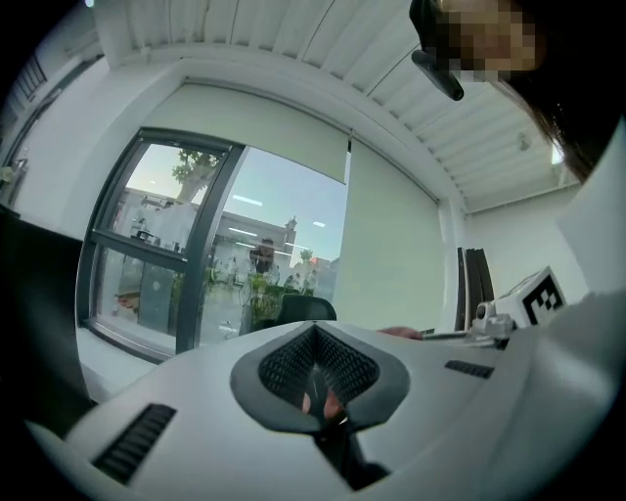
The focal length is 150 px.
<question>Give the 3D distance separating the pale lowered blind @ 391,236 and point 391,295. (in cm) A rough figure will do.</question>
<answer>52 cm.</answer>
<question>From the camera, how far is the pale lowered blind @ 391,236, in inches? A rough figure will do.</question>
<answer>49 in.</answer>
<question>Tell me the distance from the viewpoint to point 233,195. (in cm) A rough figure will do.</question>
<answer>83 cm.</answer>
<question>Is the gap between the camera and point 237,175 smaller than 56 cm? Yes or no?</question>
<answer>No.</answer>
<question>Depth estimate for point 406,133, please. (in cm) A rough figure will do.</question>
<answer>126 cm.</answer>
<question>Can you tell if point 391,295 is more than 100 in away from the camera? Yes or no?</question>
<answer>No.</answer>
